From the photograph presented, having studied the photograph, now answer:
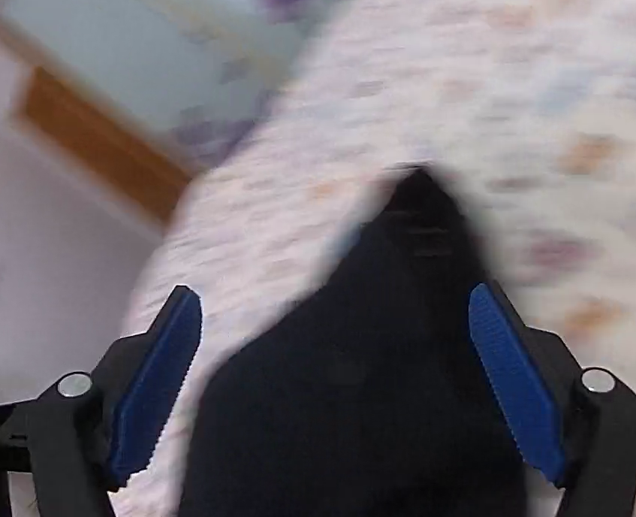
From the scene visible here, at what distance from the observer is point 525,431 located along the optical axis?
8.3 centimetres

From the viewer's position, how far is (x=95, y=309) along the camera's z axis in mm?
2690

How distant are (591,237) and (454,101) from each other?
0.242m

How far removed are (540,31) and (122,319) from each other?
292.0 centimetres

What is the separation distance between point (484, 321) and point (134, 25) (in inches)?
95.84

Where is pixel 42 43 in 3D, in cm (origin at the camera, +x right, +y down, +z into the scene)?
(-158.7, -112.1, 207.4)

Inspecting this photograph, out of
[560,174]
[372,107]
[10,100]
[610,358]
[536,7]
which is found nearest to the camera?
[610,358]

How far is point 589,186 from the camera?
226 mm

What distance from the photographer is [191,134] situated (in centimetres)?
240.2

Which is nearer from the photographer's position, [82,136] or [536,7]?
[536,7]

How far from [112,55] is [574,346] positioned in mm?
2525

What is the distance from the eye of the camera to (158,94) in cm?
225.5

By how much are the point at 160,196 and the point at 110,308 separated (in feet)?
2.826

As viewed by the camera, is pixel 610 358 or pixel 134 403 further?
pixel 610 358

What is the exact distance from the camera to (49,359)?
7.493ft

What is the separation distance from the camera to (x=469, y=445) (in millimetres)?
210

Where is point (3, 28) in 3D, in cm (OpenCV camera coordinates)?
(-188.8, -123.2, 201.0)

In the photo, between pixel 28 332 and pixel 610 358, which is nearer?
pixel 610 358

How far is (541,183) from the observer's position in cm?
26.2

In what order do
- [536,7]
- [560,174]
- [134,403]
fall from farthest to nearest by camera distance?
[536,7] → [560,174] → [134,403]

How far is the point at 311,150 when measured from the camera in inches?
31.06

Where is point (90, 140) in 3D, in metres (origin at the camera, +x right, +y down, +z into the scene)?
(-1.615, -0.763, 2.913)

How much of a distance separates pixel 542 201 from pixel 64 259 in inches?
120.42
